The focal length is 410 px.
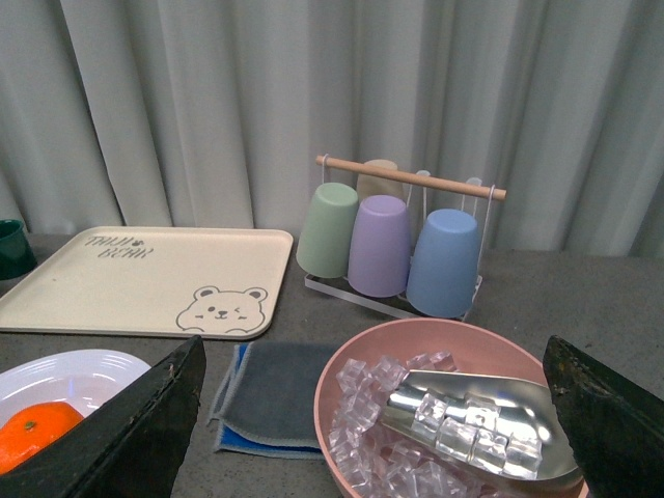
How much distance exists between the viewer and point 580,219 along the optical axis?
0.708 metres

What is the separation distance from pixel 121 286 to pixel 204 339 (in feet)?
0.617

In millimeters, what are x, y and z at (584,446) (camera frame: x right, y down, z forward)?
(53, 41, 86)

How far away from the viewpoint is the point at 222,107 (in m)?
0.609

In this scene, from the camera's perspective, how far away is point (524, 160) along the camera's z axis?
0.673m

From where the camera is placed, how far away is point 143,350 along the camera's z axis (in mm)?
502

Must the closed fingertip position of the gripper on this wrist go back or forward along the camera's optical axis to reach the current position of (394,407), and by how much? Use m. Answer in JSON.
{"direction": "forward", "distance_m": 0.229}

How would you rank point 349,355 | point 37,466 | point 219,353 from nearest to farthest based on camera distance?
point 37,466, point 349,355, point 219,353

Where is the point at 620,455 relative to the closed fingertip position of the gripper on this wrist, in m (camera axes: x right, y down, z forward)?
(0.047, 0.016, -0.023)

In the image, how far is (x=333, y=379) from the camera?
0.346 meters

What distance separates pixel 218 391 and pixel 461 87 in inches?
21.20

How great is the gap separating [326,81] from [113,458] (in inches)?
23.24

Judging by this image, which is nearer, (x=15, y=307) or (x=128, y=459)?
(x=128, y=459)

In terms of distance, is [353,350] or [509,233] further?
[509,233]

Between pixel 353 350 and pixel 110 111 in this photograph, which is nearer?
pixel 353 350

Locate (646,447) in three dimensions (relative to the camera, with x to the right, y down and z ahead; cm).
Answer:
(5.5, 3.4, 7.2)

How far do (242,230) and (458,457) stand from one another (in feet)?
1.777

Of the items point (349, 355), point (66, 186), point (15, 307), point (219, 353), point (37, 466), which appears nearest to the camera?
point (37, 466)

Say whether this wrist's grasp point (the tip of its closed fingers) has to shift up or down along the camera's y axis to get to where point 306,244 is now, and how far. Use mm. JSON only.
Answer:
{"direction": "up", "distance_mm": 35}

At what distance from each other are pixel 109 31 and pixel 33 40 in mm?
111

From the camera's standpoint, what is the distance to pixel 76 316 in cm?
54.9

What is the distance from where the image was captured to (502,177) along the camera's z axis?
2.261 feet

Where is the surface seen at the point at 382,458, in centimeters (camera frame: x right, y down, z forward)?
(4.0, 16.5, 33.3)

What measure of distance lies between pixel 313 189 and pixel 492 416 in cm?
45.2

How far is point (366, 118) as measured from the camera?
645mm

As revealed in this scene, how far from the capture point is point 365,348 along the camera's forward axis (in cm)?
37.6

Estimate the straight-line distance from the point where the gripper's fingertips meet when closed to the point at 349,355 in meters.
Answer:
0.272
